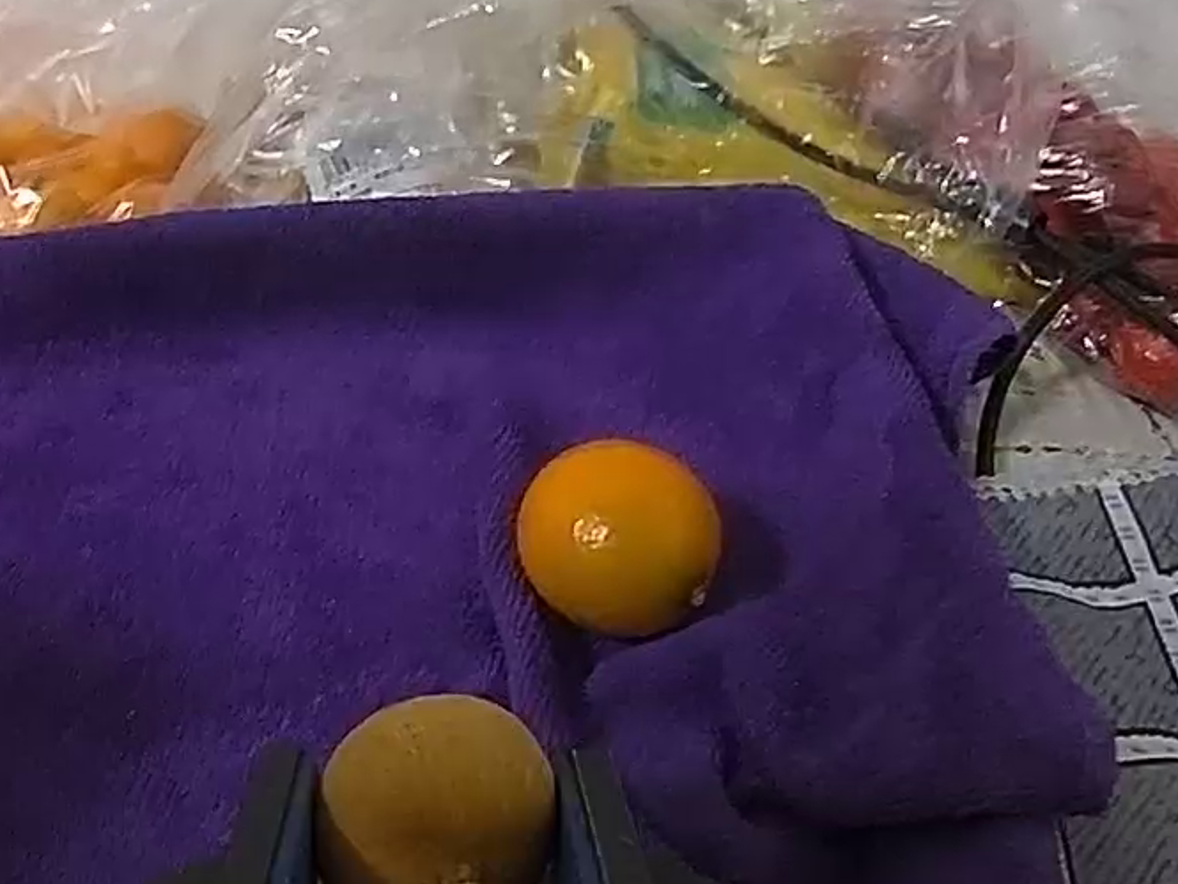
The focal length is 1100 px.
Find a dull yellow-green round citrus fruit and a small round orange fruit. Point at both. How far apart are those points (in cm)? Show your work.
Dull yellow-green round citrus fruit: pixel (436, 821), depth ≈ 10.6 cm
Small round orange fruit: pixel (619, 537), depth ≈ 17.4 cm
Gap in the image plane ≈ 4.0 cm
Depth gap = 17.4 - 10.6 = 6.8 cm
Straight-line distance = √(gap in the image plane² + depth gap²) = √(4.0² + 6.8²) = 7.9 cm
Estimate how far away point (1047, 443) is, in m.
0.22
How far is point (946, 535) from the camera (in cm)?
15.6
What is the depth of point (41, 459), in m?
0.25
